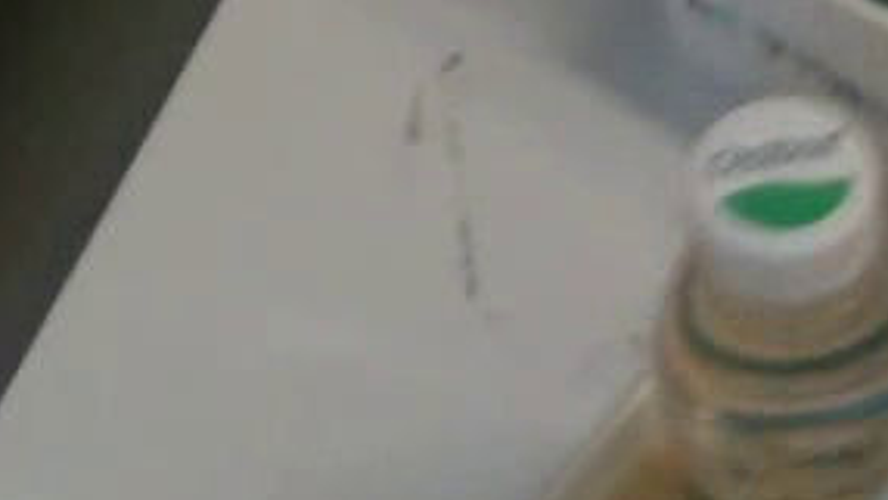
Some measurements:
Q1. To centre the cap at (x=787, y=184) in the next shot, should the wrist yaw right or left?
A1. Right

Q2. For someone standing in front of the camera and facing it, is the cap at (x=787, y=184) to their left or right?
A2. Left

